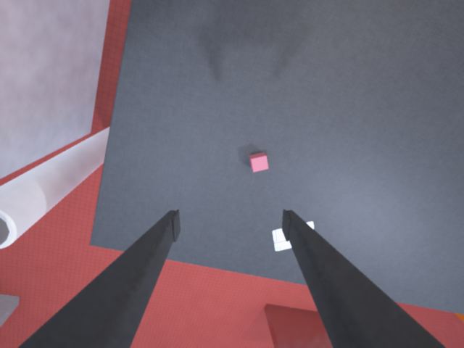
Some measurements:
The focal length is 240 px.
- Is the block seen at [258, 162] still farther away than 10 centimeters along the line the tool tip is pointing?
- yes
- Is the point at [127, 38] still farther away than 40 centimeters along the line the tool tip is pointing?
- no
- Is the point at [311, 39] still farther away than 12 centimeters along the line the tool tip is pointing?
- yes
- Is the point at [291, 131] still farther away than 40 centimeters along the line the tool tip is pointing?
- no
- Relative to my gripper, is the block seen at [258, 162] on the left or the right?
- right
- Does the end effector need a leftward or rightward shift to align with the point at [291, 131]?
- right
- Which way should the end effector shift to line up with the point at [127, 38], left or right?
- left
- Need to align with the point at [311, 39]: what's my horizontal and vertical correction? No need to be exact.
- 12 centimeters right, 16 centimeters up
